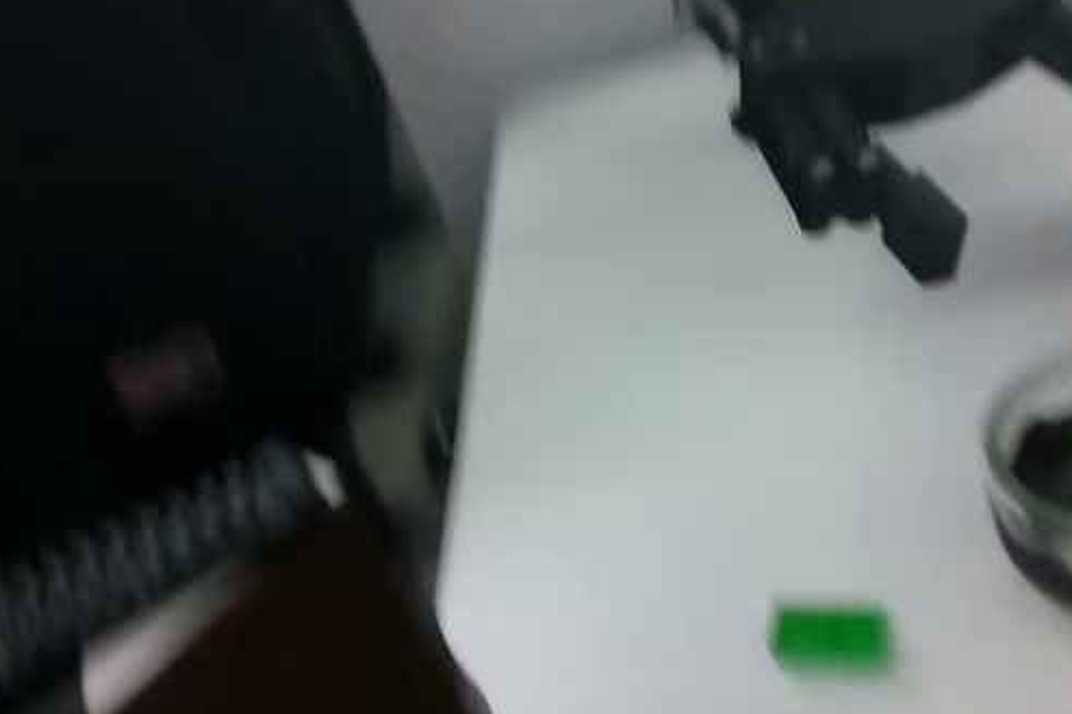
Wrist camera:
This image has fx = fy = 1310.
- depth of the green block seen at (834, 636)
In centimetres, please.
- The distance between the lens and the green block seen at (834, 636) is 37.7 centimetres.
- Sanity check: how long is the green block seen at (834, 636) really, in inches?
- The span of the green block seen at (834, 636) along its longest direction is 1.4 inches.
